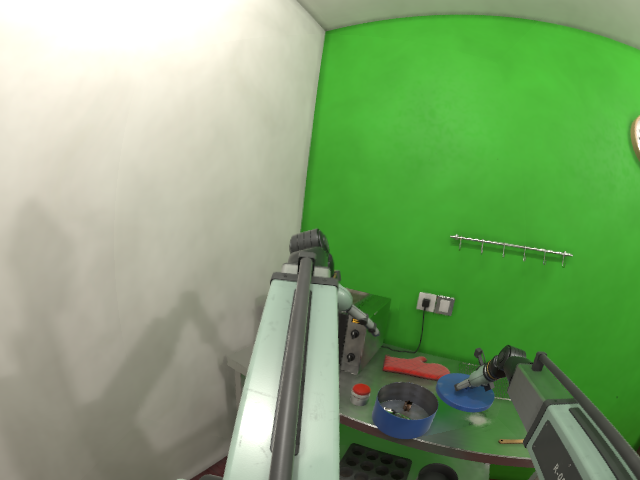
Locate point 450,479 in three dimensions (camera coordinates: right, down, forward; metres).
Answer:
(0.649, 1.191, 0.795)

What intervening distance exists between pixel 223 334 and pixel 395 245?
0.891 m

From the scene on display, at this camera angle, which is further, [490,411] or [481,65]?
[481,65]

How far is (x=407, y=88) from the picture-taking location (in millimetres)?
1138

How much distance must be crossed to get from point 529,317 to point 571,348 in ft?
1.042

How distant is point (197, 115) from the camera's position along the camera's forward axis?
2.602ft

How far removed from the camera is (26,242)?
36.5 cm

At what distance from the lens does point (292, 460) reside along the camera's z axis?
127mm

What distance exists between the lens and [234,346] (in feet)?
3.676

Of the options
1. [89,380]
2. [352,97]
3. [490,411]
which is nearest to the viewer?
[89,380]

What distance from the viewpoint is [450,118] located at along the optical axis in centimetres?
104.5

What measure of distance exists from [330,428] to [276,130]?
1.227 meters

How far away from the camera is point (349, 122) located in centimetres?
130.8

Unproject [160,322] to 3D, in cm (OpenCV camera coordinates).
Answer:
(-56.4, 29.2, 77.8)

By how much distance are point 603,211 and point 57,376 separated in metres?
2.153

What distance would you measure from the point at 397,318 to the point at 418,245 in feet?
1.217

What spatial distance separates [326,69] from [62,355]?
1840mm

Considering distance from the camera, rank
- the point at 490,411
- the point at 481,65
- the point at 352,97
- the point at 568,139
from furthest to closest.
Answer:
the point at 352,97 → the point at 481,65 → the point at 568,139 → the point at 490,411

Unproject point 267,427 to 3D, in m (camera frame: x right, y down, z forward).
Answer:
(-0.041, 0.146, 0.166)

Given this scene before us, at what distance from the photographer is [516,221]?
3.019 ft

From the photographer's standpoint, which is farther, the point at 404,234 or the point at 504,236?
the point at 404,234

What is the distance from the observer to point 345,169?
132.9 cm

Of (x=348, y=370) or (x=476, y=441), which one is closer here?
(x=476, y=441)
